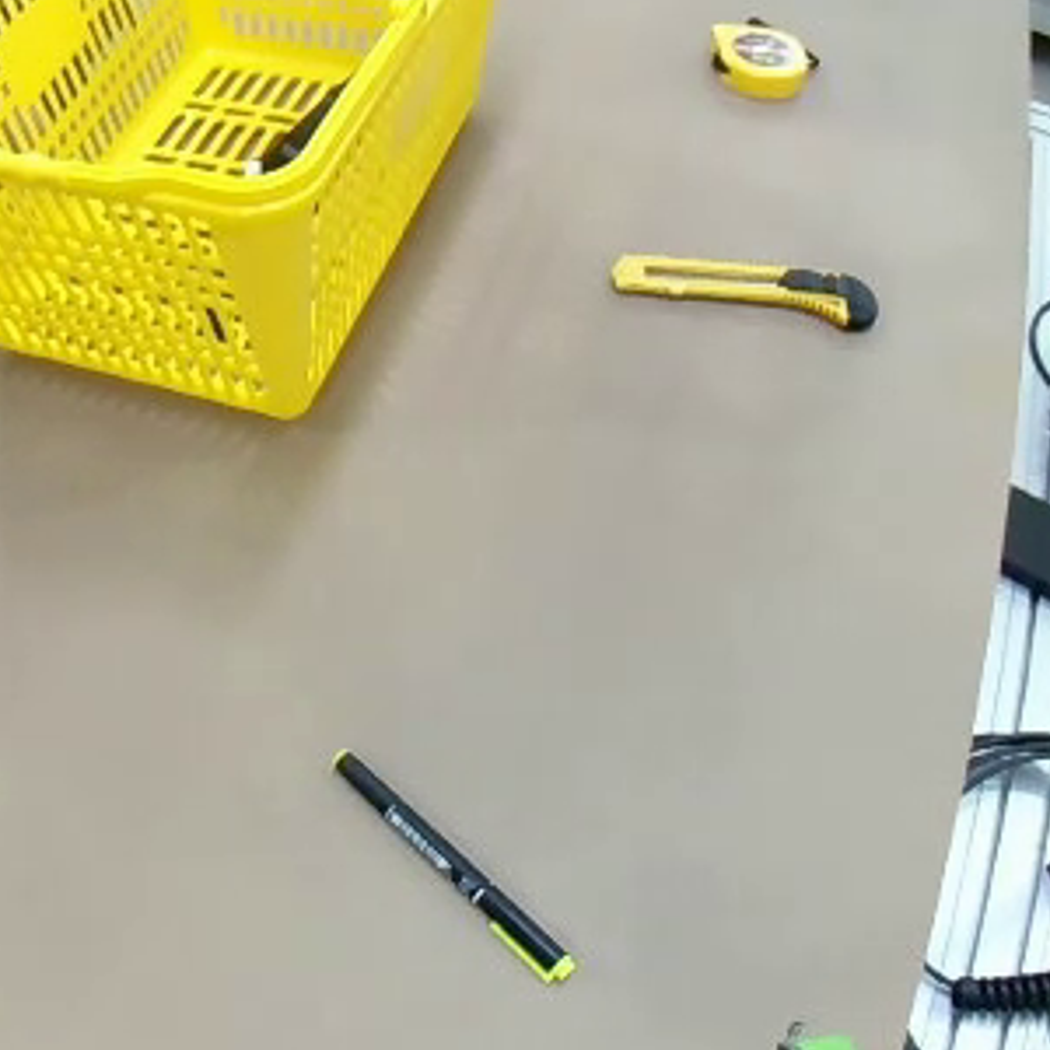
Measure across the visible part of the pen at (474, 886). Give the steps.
Physical size ≈ 13.2 cm
Edges: (342, 754), (565, 976)
Size in pixels = √((565 - 342)² + (976 - 754)²) = 315 px
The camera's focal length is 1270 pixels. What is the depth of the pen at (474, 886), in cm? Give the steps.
Depth = focal length × physical size / size in pixels = 1270 × 13.2 / 315 = 53.2 cm
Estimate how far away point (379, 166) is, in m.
0.55
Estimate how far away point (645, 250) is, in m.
0.66
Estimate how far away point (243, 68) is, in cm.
74.3
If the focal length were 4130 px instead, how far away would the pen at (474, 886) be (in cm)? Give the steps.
Depth = focal length × physical size / size in pixels = 4130 × 13.2 / 315 = 173.1 cm
